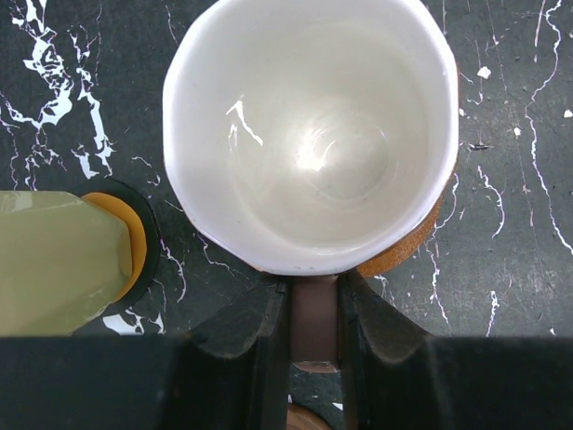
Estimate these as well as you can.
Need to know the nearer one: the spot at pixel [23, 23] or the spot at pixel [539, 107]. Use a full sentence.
For the spot at pixel [23, 23] versus the spot at pixel [539, 107], closer to the camera is the spot at pixel [539, 107].
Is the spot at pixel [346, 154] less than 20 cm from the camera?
yes
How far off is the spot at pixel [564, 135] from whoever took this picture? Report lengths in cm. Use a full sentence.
The spot at pixel [564, 135] appears at a camera distance of 19.9 cm.
